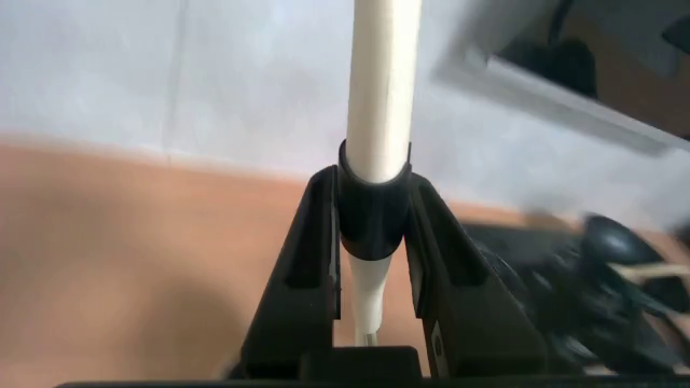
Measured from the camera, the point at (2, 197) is 45.0 centimetres away.
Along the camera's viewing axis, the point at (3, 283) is 39.0 centimetres out.
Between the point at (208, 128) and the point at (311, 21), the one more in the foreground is the point at (311, 21).
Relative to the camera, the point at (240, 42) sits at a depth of 50.2 centimetres.
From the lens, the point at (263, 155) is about 66.9 centimetres away.
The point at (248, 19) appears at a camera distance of 48.2 centimetres.
